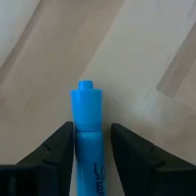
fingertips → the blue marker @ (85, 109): 25 millimetres.
